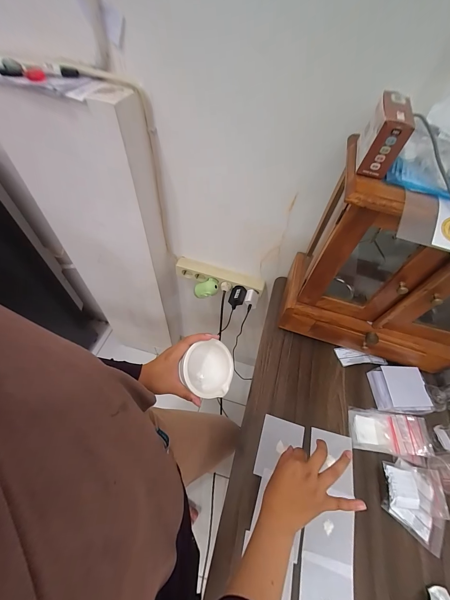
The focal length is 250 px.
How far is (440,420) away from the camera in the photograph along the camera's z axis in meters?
0.564

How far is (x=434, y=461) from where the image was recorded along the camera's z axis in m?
0.492

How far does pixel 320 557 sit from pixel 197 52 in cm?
81.8

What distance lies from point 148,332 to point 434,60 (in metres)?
1.155

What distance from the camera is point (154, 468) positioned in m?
0.266

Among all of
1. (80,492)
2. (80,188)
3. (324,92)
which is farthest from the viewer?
(80,188)

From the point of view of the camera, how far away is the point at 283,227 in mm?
727

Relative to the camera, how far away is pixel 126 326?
45.85 inches

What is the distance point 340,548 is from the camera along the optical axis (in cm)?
42.3

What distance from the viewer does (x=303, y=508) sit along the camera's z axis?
0.348 metres

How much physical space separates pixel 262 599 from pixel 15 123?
2.702 ft

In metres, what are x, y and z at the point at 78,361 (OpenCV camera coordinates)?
(-0.129, 0.055, 0.222)

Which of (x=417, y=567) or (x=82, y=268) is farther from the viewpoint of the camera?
(x=82, y=268)

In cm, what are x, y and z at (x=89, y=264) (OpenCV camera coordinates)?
(-45.8, -12.0, 84.7)

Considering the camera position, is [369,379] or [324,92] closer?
[324,92]

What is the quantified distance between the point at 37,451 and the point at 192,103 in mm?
702

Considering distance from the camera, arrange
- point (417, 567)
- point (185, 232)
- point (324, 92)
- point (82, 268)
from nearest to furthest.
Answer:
point (324, 92), point (417, 567), point (185, 232), point (82, 268)

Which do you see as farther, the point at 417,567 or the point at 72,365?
the point at 417,567

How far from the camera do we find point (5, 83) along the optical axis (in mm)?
446

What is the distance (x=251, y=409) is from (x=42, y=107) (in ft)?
2.318

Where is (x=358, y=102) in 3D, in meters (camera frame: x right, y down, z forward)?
(0.211, -0.312, 0.396)

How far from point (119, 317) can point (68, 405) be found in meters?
0.996

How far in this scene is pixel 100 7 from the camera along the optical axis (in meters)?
0.416
